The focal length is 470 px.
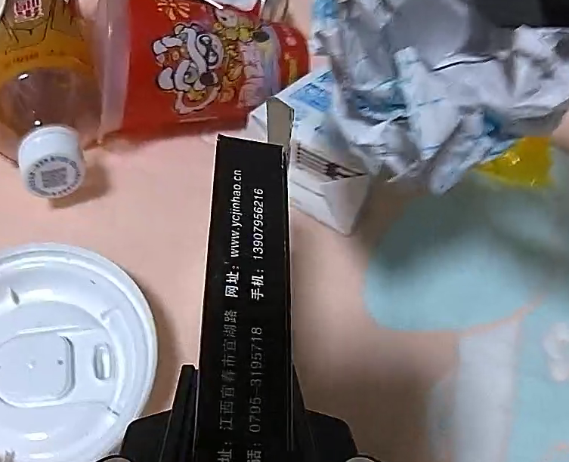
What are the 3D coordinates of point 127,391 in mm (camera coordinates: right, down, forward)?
(-55, 57, 152)

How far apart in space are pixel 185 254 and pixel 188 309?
2.9 cm

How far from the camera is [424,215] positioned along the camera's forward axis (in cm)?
24.6

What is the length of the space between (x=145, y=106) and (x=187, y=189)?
46mm

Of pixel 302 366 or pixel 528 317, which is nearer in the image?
pixel 302 366

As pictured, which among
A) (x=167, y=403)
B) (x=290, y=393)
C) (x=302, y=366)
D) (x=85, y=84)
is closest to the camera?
(x=290, y=393)

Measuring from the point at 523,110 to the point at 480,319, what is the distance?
129mm

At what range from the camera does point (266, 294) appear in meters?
0.102

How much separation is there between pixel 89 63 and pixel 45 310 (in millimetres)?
118

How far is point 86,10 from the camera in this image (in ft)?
1.012

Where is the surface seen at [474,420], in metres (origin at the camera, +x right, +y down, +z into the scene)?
(0.079, 0.076, 0.169)

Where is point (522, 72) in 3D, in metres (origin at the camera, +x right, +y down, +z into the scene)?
(0.060, -0.040, 0.101)

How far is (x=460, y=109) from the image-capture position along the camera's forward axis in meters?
0.098

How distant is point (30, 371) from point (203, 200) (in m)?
0.115

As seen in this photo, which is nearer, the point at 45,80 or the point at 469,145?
the point at 469,145

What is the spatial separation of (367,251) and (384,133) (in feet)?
0.341

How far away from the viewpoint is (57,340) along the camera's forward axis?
6.27 inches

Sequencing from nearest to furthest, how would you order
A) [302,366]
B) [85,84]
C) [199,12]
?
[302,366]
[85,84]
[199,12]

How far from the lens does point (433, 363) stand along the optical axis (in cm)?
18.4

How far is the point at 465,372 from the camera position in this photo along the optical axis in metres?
0.184

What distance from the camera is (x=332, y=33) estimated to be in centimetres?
12.1

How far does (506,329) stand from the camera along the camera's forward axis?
204 mm

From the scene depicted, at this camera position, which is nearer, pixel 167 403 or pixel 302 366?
pixel 167 403
